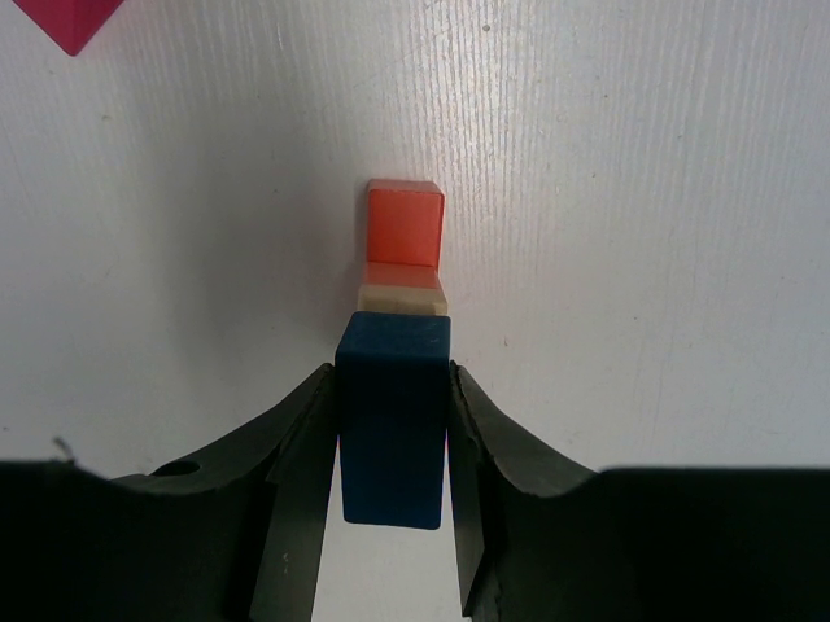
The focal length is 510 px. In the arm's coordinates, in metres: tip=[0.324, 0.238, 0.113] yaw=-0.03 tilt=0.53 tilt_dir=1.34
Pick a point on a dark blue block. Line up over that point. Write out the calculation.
Dark blue block: pixel (393, 357)
Where the gripper would land: (393, 375)
Error right in the picture ≈ 0.000 m
Error up in the picture ≈ 0.012 m
Picture right, in the arm's axes = (cos(yaw), sin(yaw)) = (cos(-0.03), sin(-0.03)) = (1.000, -0.030)
Picture up, in the arm's axes = (-sin(yaw), cos(yaw)) = (0.030, 1.000)
Move = error right * picture right + error up * picture up = 0.000 * (1.000, -0.030) + 0.012 * (0.030, 1.000) = (0.000, 0.012) m
Target = tip + move = (0.324, 0.238) + (0.000, 0.012) = (0.324, 0.250) m
Length of the move = sqrt(0.000^2 + 0.012^2) = 0.012 m
Already lined up (within 0.02 m)? 0.012 < 0.02, so yes
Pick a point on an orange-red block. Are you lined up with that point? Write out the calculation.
Orange-red block: pixel (405, 207)
Where the gripper would land: (393, 375)
Error right in the picture ≈ 0.010 m
Error up in the picture ≈ 0.038 m
Picture right, in the arm's axes = (cos(yaw), sin(yaw)) = (cos(-0.03), sin(-0.03)) = (1.000, -0.030)
Picture up, in the arm's axes = (-sin(yaw), cos(yaw)) = (0.030, 1.000)
Move = error right * picture right + error up * picture up = 0.010 * (1.000, -0.030) + 0.038 * (0.030, 1.000) = (0.011, 0.038) m
Target = tip + move = (0.324, 0.238) + (0.011, 0.038) = (0.335, 0.276) m
Length of the move = sqrt(0.011^2 + 0.038^2) = 0.040 m
Lined up (within 0.02 m)? 0.040 >= 0.02, so no
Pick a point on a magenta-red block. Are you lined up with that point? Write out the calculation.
Magenta-red block: pixel (70, 22)
Where the gripper would land: (393, 375)
Error right in the picture ≈ -0.113 m
Error up in the picture ≈ 0.105 m
Picture right, in the arm's axes = (cos(yaw), sin(yaw)) = (cos(-0.03), sin(-0.03)) = (1.000, -0.030)
Picture up, in the arm's axes = (-sin(yaw), cos(yaw)) = (0.030, 1.000)
Move = error right * picture right + error up * picture up = -0.113 * (1.000, -0.030) + 0.105 * (0.030, 1.000) = (-0.110, 0.108) m
Target = tip + move = (0.324, 0.238) + (-0.110, 0.108) = (0.214, 0.346) m
Length of the move = sqrt((-0.110)^2 + 0.108^2) = 0.154 m
Lined up (within 0.02 m)? 0.154 >= 0.02, so no
